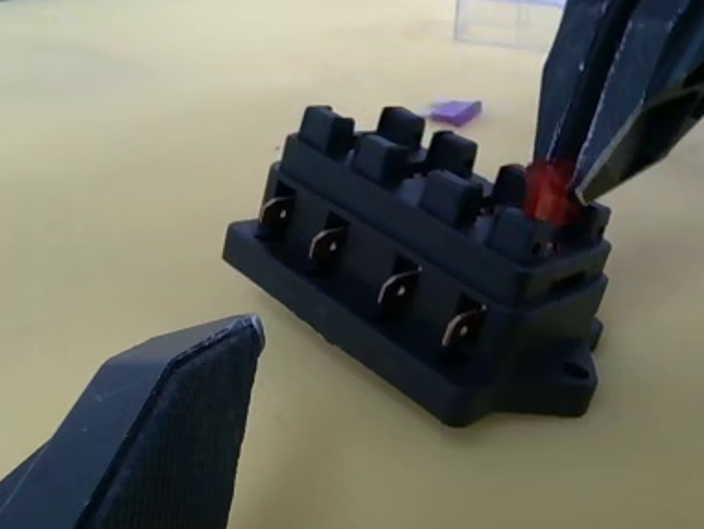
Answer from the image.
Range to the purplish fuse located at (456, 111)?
0.259 meters

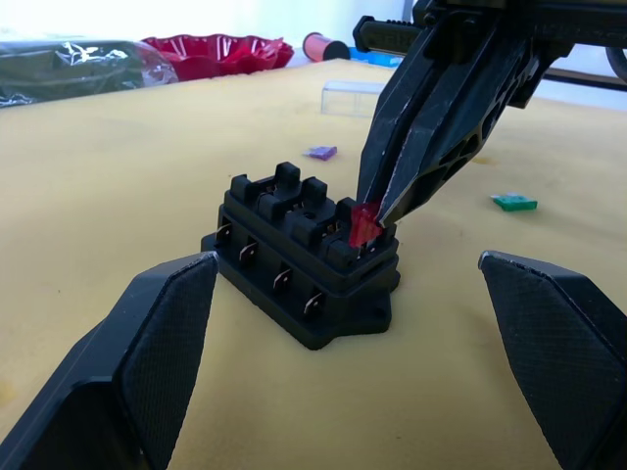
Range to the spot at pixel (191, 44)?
0.671 meters

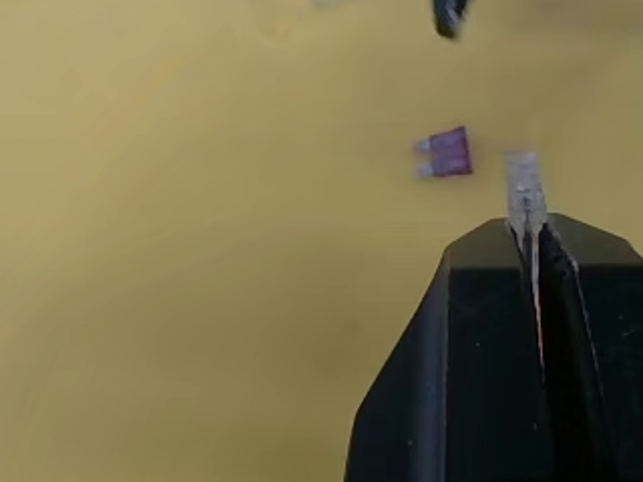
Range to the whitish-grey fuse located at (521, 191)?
0.098 meters

